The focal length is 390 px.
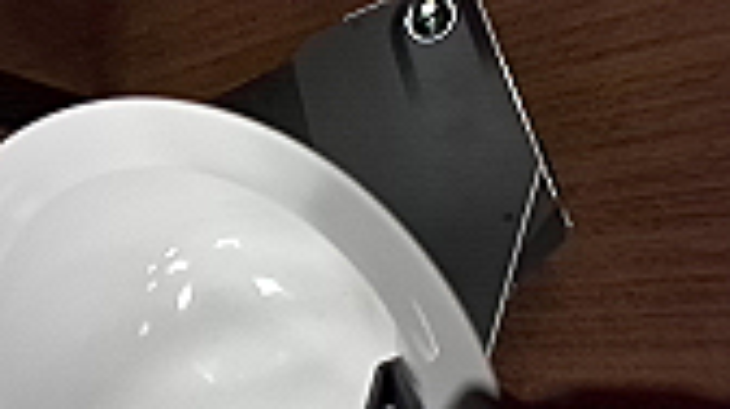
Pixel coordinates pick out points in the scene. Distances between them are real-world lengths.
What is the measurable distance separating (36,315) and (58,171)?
0.189 feet

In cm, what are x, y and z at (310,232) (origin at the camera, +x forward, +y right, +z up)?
(14.5, -2.0, -1.1)

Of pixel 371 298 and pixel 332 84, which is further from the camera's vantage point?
pixel 332 84

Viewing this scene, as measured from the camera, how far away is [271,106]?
526 mm

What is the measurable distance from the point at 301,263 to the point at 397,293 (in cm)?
4.9

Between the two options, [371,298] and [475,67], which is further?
[475,67]

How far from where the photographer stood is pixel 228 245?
0.518 ft

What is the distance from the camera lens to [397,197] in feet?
1.366

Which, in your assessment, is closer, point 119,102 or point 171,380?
point 119,102

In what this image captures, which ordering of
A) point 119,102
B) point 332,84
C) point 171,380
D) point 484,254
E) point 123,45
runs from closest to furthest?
point 119,102 → point 171,380 → point 484,254 → point 332,84 → point 123,45

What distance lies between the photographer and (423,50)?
0.427m

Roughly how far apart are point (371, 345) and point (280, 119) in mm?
418

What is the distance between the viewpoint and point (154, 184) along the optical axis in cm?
14.2

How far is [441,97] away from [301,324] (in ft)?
1.057

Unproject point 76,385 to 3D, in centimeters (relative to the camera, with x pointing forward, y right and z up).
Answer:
(14.8, -10.9, -6.8)

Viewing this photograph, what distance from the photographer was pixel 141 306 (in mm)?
157

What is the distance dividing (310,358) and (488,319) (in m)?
0.249

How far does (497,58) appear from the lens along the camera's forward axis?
40.2 centimetres

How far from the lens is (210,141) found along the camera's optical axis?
0.121m

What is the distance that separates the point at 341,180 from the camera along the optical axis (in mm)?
112

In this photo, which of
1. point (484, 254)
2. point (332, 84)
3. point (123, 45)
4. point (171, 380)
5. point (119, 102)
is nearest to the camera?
point (119, 102)

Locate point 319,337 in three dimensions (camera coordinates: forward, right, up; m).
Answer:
(0.154, -0.017, -0.052)

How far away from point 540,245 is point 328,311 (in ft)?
1.064
